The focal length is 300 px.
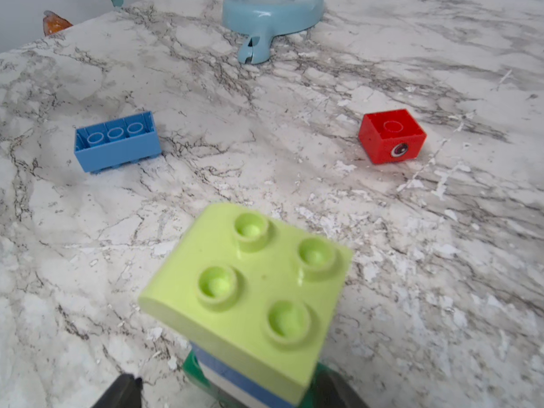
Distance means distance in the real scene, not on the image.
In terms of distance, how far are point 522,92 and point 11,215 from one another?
43.7 centimetres

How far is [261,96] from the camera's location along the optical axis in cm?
30.1

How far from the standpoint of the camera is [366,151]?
0.25 m

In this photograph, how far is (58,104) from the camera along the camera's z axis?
0.29m

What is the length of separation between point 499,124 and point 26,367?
0.37m

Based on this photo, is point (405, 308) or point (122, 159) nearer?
point (405, 308)

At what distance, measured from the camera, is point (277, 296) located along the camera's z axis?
64mm

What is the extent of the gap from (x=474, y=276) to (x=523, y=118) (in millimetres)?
167

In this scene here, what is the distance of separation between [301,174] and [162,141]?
0.407 ft

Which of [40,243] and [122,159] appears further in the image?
[122,159]

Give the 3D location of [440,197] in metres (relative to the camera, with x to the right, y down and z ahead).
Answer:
(0.109, -0.003, 0.223)

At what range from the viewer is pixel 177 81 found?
1.049 feet

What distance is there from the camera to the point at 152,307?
0.07m

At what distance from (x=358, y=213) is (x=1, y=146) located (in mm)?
316

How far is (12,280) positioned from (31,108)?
0.21 m

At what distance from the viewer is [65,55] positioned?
364mm

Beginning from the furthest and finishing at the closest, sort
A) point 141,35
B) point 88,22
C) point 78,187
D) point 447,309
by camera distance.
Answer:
point 88,22, point 141,35, point 78,187, point 447,309

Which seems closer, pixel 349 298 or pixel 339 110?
pixel 349 298

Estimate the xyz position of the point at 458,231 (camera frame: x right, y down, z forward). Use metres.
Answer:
(0.111, 0.017, 0.205)

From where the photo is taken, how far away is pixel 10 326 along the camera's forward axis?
142 millimetres

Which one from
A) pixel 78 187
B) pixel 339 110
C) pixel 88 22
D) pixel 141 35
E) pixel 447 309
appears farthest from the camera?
pixel 88 22

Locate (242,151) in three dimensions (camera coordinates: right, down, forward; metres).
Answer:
(-0.026, -0.040, 0.248)

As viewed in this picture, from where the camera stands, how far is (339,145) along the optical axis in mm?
256
